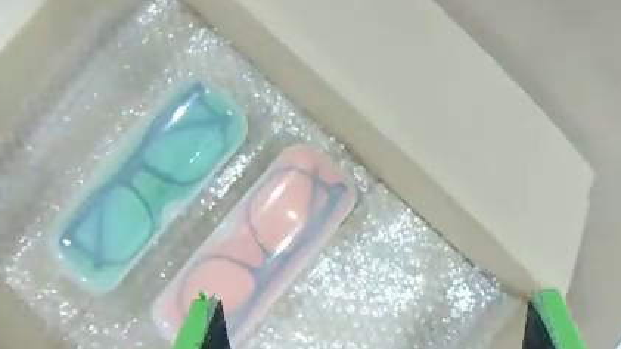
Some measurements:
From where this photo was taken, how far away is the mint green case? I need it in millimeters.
326
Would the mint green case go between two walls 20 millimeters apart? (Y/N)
N
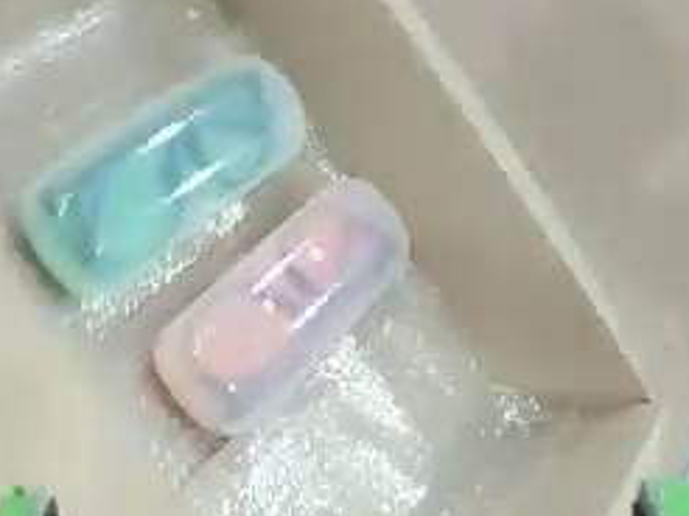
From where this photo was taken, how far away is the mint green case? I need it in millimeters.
458
